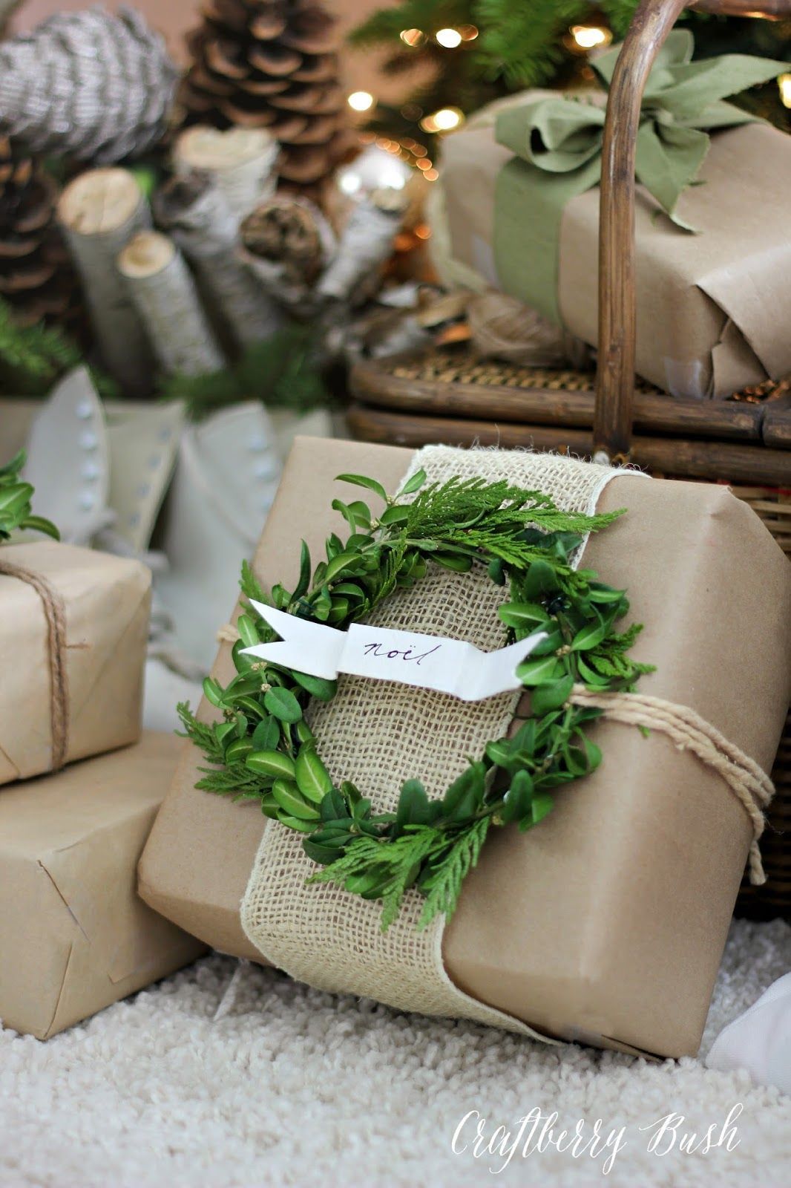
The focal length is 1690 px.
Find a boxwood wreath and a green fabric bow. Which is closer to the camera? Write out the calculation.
Boxwood wreath: pixel (492, 777), depth ≈ 76.0 cm
Green fabric bow: pixel (579, 145), depth ≈ 95.3 cm
Depths: 76.0 < 95.3
Answer: boxwood wreath
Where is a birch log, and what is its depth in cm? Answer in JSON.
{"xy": [95, 257], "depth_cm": 119.1}
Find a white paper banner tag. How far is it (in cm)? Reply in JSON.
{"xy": [392, 656], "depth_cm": 78.3}
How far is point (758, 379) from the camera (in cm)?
90.8
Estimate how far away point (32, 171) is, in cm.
124.9
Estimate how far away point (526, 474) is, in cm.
83.0
